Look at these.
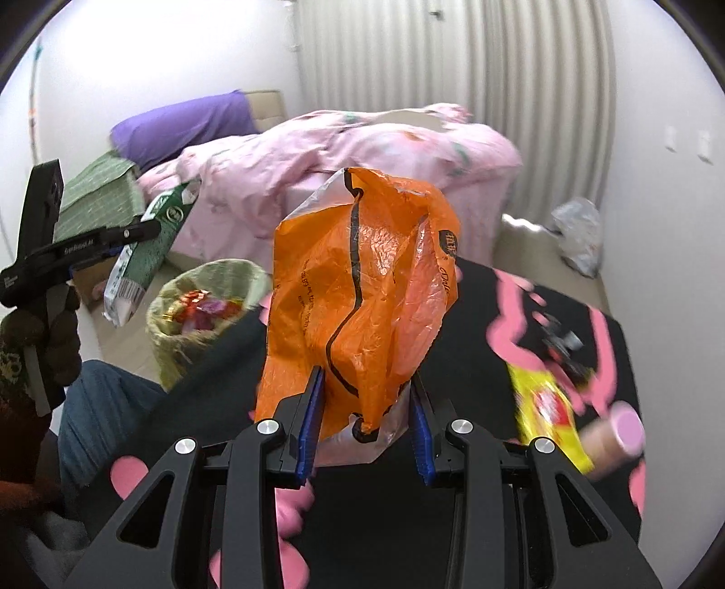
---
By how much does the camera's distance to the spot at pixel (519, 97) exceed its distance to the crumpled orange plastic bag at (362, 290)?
1.237 m more distance.
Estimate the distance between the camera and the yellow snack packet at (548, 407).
It's about 0.217 m away.
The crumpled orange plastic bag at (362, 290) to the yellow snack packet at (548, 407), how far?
0.238 m or so.
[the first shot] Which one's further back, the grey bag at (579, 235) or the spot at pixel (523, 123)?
That's the spot at pixel (523, 123).
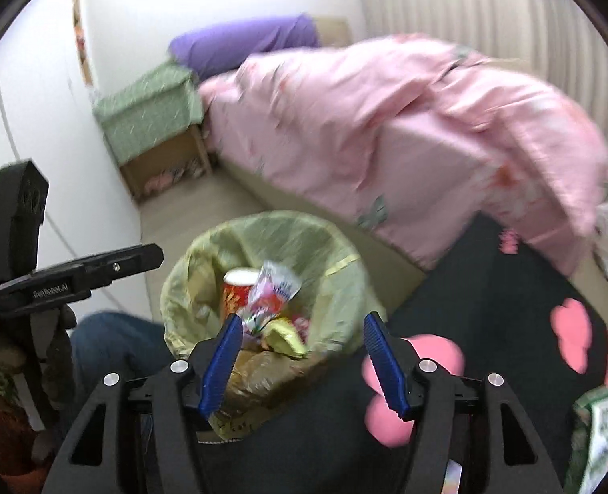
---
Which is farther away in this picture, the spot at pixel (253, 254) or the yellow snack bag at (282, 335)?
the spot at pixel (253, 254)
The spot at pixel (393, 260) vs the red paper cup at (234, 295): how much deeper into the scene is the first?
The spot at pixel (393, 260) is farther by 0.245 m.
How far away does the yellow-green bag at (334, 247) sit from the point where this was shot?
Roughly 0.274 m.
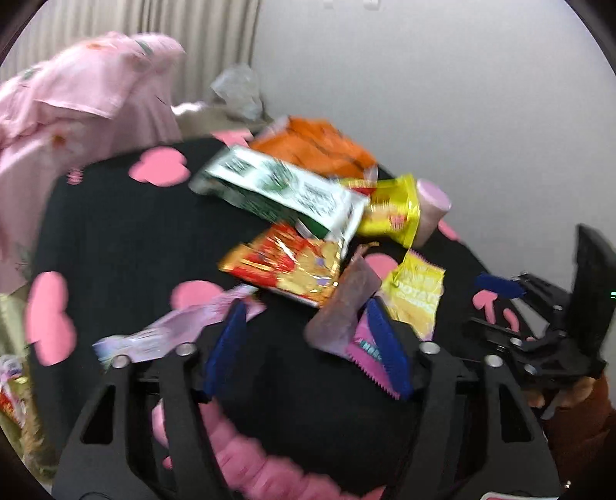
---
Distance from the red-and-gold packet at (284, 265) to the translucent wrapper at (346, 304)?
0.054 m or so.
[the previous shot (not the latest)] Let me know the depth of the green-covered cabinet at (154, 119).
That's 1.127 m.
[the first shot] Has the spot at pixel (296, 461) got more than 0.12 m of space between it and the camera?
No.
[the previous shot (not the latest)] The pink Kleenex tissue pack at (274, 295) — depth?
It's roughly 0.282 m from the lens.
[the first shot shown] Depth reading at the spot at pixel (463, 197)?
Somewhere near 0.505 m.
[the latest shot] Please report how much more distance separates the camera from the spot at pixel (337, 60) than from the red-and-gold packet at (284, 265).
by 0.640 m
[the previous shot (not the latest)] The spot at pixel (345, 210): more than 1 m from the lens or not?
No.
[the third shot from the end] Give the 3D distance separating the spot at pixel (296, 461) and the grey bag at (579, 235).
My estimate is 1.819 m.
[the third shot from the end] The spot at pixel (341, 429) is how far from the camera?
Around 0.098 m.
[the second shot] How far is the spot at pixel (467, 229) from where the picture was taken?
Its depth is about 0.240 m.
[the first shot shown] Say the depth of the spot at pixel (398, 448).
Around 0.213 m.
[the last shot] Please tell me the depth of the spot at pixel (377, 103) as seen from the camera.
It's about 0.742 m away.
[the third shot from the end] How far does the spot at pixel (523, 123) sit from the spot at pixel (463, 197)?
The distance is about 1.720 m.
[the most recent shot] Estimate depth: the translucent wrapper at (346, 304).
Looks like 0.168 m.
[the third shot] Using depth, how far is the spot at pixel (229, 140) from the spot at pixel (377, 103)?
Around 0.684 m.
